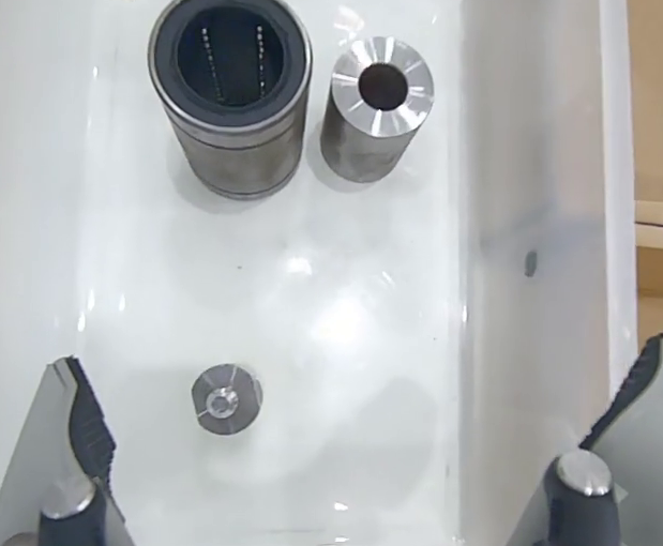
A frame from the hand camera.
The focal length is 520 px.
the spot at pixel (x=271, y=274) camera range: 0.230 metres
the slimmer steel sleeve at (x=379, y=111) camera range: 0.190 metres
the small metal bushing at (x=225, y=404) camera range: 0.170 metres
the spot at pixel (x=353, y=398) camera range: 0.225 metres
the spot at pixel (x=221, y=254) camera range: 0.229 metres
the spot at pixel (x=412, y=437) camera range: 0.224 metres
